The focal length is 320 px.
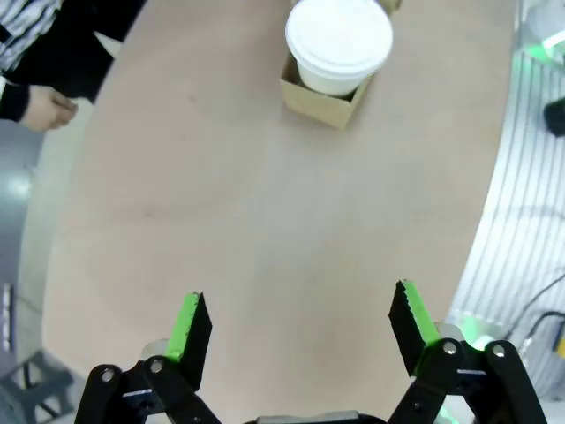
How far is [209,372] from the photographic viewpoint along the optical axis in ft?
1.37

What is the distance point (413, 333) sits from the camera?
108mm

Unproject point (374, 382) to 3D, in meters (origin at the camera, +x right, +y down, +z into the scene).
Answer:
(0.129, 0.231, 0.395)

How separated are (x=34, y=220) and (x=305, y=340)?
1.84m

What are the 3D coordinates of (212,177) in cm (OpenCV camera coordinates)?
(-9.3, -5.1, 41.7)

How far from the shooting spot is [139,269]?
42.8 centimetres

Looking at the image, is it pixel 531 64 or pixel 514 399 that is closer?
pixel 514 399

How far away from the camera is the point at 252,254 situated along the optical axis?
412 mm

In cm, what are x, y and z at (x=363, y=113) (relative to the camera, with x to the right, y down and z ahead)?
(10.6, -13.6, 39.8)

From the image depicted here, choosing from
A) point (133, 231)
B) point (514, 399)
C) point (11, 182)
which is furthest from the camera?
point (11, 182)

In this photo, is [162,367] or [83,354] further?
[83,354]

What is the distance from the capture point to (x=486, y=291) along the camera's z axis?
51.2 centimetres

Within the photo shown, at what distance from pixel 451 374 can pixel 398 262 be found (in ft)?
1.09

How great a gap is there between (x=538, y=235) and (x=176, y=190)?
67.6cm

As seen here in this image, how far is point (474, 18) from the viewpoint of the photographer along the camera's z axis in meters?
0.38

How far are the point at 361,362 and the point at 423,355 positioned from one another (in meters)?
0.34

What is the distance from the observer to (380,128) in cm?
39.6

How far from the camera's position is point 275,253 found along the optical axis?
409mm

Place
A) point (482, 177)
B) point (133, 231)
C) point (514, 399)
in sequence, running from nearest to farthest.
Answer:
1. point (514, 399)
2. point (482, 177)
3. point (133, 231)

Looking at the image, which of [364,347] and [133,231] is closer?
[364,347]

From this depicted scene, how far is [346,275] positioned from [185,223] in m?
0.22

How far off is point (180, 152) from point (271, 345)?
29.2 centimetres

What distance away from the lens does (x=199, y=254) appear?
41.9cm
